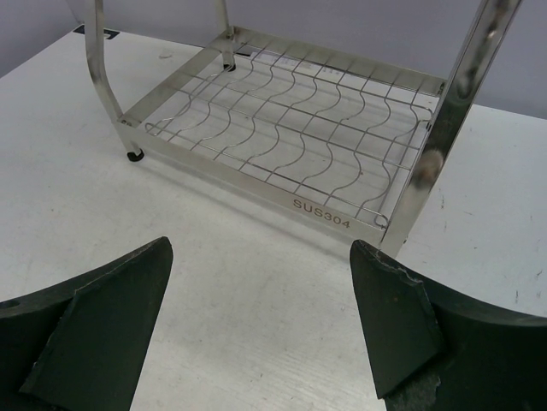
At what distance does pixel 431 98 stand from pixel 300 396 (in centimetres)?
48.9

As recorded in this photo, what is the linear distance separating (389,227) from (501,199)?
0.710 feet

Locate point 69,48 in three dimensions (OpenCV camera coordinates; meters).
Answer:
(-0.434, -0.344, 0.703)

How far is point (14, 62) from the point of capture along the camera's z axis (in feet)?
2.29

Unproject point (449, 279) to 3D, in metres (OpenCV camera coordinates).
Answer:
(0.195, 0.077, 0.371)

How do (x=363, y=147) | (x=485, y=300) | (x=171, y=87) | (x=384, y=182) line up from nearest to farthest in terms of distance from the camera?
(x=485, y=300), (x=384, y=182), (x=363, y=147), (x=171, y=87)

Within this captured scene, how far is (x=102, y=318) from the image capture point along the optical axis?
0.09 meters

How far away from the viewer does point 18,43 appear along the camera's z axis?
2.283ft

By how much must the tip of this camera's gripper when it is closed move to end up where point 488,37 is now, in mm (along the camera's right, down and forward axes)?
(139, -124, 55)

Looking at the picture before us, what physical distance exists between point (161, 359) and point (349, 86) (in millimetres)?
504

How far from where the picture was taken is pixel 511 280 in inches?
14.44

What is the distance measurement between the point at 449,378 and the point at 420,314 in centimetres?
1.5

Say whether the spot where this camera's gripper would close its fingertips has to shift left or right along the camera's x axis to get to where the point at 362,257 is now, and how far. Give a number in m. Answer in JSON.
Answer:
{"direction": "right", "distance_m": 0.041}

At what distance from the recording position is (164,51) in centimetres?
67.8

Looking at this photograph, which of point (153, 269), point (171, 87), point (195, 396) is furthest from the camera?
point (171, 87)

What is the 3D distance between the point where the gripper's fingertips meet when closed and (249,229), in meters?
0.27

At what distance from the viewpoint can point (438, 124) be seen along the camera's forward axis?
0.25m

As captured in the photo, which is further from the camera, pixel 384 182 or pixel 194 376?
pixel 384 182

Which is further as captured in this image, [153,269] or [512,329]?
[153,269]

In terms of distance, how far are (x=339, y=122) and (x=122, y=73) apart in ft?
1.40

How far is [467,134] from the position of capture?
1.657 feet

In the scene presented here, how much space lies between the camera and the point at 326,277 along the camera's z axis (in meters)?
0.38

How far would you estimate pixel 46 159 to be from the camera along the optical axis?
50.7cm

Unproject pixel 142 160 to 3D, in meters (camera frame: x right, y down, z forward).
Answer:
(-0.196, -0.074, 0.498)

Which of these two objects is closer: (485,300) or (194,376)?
(194,376)

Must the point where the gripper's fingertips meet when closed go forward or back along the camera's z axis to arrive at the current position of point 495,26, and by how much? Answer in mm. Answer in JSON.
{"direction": "forward", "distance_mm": 51}

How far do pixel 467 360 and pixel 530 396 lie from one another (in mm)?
11
